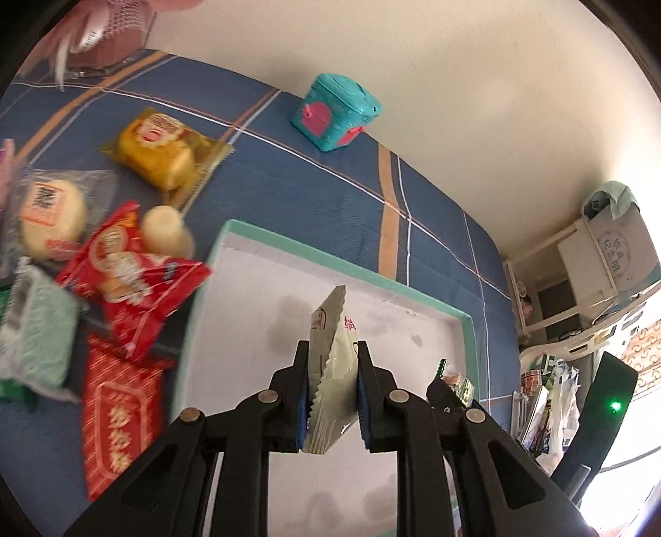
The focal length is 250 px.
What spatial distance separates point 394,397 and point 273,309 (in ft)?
0.432

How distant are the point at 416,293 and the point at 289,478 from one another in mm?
210

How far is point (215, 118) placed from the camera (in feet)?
0.747

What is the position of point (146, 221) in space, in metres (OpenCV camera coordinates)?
(-0.117, -0.039, 0.128)

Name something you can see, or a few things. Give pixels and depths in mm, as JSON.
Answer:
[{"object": "yellow cake pack", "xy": [165, 153], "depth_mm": 147}, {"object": "flat white snack pouch", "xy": [333, 364], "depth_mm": 91}, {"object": "red packet", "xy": [132, 273], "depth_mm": 107}]

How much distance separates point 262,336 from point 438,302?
0.653 ft

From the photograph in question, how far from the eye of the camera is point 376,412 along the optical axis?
0.236ft

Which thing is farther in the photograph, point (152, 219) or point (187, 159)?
point (187, 159)

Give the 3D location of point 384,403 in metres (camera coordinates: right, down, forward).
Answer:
(0.018, 0.039, 0.075)

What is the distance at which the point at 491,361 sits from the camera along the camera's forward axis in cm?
34.8

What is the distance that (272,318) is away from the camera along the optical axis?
18.6 centimetres

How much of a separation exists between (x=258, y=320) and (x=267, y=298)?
19mm

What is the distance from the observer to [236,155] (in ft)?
0.734

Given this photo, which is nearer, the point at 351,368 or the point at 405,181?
the point at 351,368

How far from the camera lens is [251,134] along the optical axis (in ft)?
0.809

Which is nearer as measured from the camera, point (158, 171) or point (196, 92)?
point (158, 171)

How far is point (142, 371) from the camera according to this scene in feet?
0.371

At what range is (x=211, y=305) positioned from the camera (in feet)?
0.538
